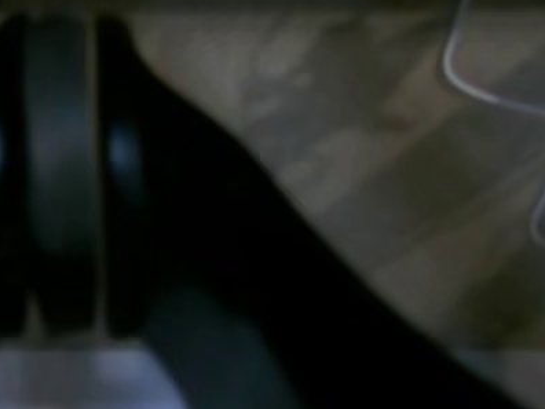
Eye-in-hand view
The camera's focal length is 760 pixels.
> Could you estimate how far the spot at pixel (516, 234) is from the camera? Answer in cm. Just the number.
109.3
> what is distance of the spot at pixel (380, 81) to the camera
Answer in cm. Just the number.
85.7
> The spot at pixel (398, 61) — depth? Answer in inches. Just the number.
33.1
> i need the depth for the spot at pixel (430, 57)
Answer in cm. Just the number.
84.7
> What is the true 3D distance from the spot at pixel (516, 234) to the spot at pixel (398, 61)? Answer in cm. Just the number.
36.1
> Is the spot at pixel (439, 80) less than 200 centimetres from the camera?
Yes
